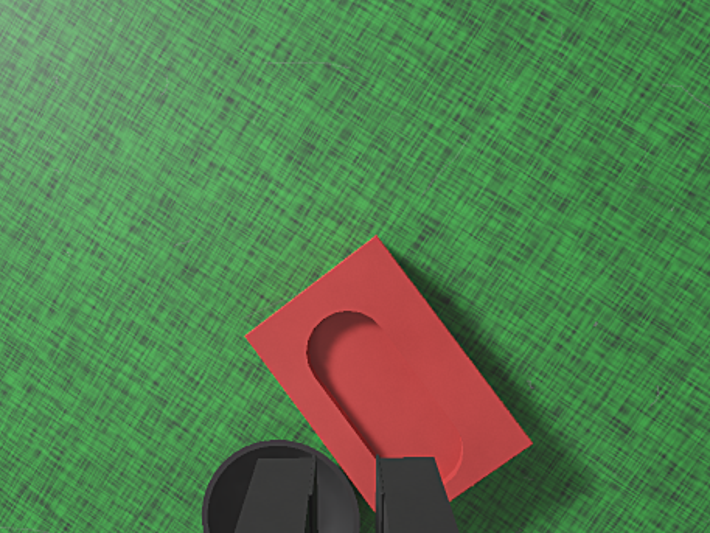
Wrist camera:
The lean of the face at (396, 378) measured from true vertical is 90°.
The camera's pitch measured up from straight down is 6°.
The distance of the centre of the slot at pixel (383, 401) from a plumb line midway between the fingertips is 0.9 cm.
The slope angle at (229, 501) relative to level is 40°.
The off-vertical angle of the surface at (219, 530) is 39°.
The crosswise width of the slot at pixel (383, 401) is 3.9 cm.
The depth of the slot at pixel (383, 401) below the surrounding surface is 0.8 cm.
